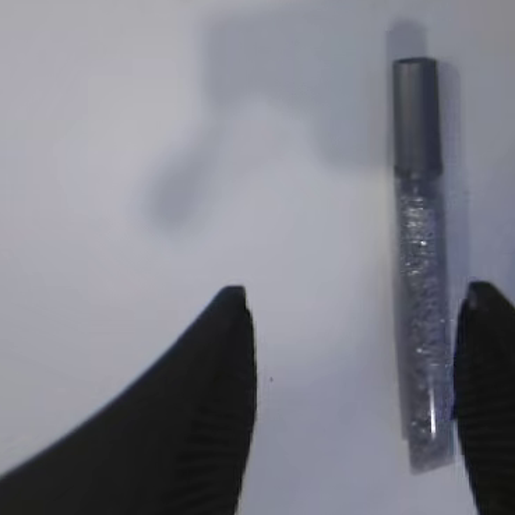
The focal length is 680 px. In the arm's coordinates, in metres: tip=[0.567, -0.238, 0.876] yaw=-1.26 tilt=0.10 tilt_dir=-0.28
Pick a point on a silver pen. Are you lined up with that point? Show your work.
Silver pen: at (420, 258)
Going straight down, the gripper lands at: (331, 155)
Error right in the image ≈ 0.024 m
Error up in the image ≈ -0.027 m
Image right, in the arm's axes = (cos(yaw), sin(yaw)) = (cos(-1.26), sin(-1.26)) = (0.306, -0.952)
Image up, in the arm's axes = (-sin(yaw), cos(yaw)) = (0.952, 0.306)
Move = error right × image right + error up × image up = 0.024 × (0.306, -0.952) + (-0.027) × (0.952, 0.306) = (-0.018, -0.031) m
New position = tip + move = (0.567, -0.238) + (-0.018, -0.031) = (0.549, -0.269) m
Distance to move = √((-0.018)² + (-0.031)²) = 0.036 m
Lined up (within 0.02 m)? 0.036 ≥ 0.02, so no
